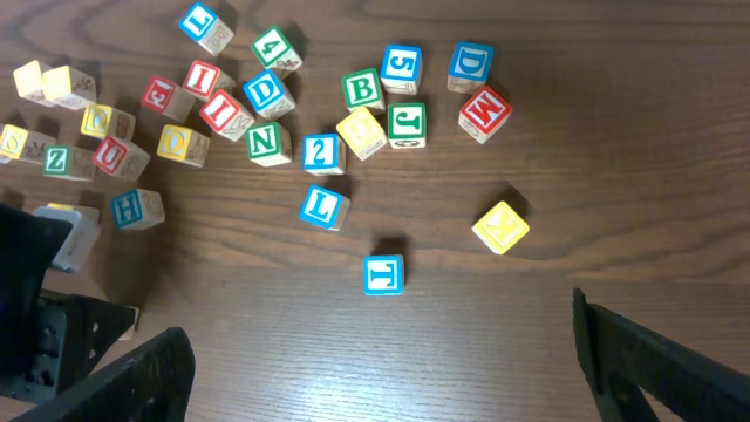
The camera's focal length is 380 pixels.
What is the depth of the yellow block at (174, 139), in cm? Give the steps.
Actual size: about 3.0 cm
Opposite edges: (169, 159), (179, 127)
Size in pixels = sqrt((179 - 169)^2 + (159 - 127)^2) = 34 px
Distance from the camera = focal length * actual size / size in pixels = 380 * 3.0 / 34 = 33.5 cm
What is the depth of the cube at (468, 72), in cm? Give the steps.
Actual size: about 4.0 cm
Opposite edges: (463, 93), (475, 43)
Size in pixels = sqrt((475 - 463)^2 + (93 - 43)^2) = 51 px
Distance from the camera = focal length * actual size / size in pixels = 380 * 4.0 / 51 = 29.8 cm
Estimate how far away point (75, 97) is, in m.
0.381
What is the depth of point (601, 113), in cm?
31.5
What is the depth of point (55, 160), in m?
0.366
